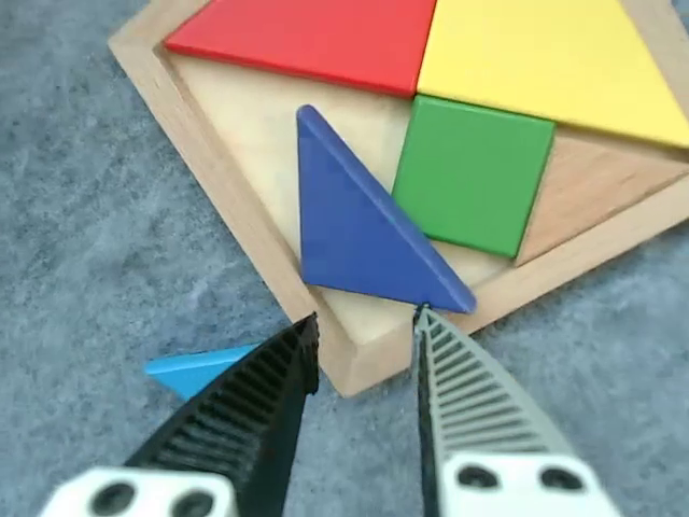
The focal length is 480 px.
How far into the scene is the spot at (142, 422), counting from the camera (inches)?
6.4 in.

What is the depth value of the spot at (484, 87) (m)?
0.120 m.

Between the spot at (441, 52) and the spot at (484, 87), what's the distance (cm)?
1.4 cm.

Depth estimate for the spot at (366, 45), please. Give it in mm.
122 mm.

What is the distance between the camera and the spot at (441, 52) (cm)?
12.0 cm.

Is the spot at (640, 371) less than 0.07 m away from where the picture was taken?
No.

